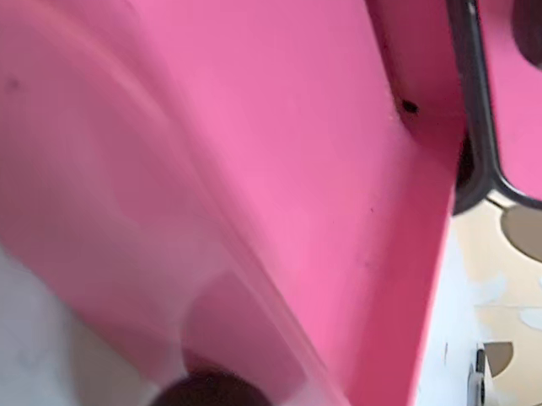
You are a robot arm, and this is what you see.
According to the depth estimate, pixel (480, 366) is 552 mm from the camera.
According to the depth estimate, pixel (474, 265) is 573 mm from the camera.
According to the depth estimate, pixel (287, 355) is 101 mm from the camera.
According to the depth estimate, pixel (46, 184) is 83 mm from the camera.
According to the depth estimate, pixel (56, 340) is 112 mm from the camera.
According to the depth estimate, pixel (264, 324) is 96 mm from the camera.
